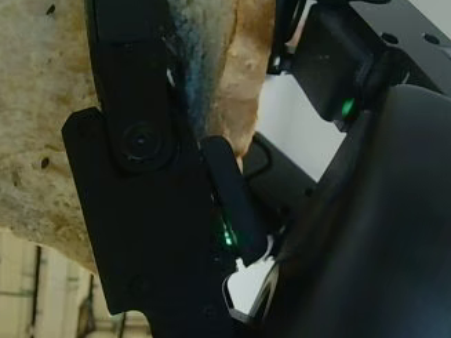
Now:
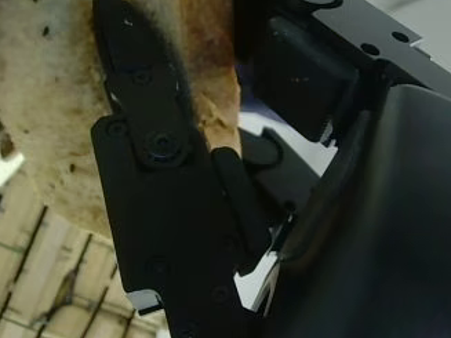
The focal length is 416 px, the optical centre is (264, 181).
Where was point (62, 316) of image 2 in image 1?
out of view
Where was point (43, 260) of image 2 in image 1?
[53, 296]
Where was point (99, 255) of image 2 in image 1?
hidden
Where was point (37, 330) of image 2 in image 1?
out of view
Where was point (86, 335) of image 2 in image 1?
out of view
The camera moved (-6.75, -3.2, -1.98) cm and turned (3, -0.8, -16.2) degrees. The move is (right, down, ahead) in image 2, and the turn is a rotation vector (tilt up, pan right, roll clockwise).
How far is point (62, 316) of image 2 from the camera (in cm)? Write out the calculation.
Match in image 1: out of view, so can't triangulate
Depth ≈ 273.7 cm
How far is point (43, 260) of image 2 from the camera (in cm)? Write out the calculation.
Match in image 1: (53, 296)
Lens distortion: small
Corrected for the turn = (53, 296) rotated by (-3, 0.8, 16.2) degrees = (31, 255)
Shift in x = 31 - 43 = -12 px
Pixels from centre = 31 - 264 = -233 px
Depth = (focal length · move right - pixels from centre · move ahead) / shift = (416 · (-6.75) - (-233) · (-1.98)) / (-12) = (-2808 - 461.34) / (-12) = -3269.34 / (-12) = 272.4 cm
